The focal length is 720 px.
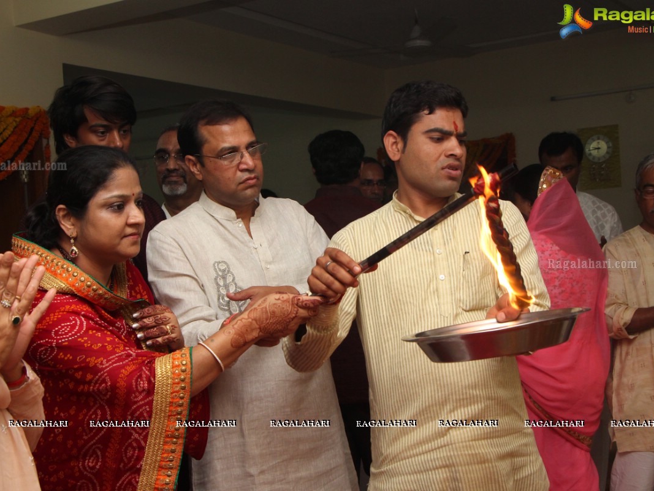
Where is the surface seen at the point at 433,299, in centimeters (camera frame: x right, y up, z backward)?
(29, -15, -193)

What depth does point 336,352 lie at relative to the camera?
287 cm

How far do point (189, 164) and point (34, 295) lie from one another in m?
0.84

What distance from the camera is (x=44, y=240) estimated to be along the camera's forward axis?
2037 mm

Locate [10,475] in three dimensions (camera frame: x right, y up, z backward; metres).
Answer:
(-0.74, -0.53, -1.68)

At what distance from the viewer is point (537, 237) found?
2.95 m

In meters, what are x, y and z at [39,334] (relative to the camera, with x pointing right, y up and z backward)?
(-0.74, -0.23, -1.86)

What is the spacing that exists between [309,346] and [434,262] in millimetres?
411

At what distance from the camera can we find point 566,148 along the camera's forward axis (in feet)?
14.6

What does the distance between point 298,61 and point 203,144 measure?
233 inches

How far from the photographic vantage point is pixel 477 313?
1923 millimetres

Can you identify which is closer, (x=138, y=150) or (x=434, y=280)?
(x=434, y=280)

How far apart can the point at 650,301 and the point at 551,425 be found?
38.3 inches

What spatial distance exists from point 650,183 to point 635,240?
29 cm

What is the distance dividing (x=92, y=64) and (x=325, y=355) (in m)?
4.68

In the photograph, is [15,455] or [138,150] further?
[138,150]

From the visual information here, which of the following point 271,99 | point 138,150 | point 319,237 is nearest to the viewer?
point 319,237

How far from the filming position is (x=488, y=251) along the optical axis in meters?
1.67

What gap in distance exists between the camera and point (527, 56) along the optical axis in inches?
324

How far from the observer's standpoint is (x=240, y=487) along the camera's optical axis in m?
2.08

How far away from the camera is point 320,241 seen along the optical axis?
2.45 m

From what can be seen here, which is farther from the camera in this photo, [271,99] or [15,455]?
[271,99]

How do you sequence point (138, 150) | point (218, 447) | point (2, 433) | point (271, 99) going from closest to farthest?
point (2, 433) → point (218, 447) → point (271, 99) → point (138, 150)
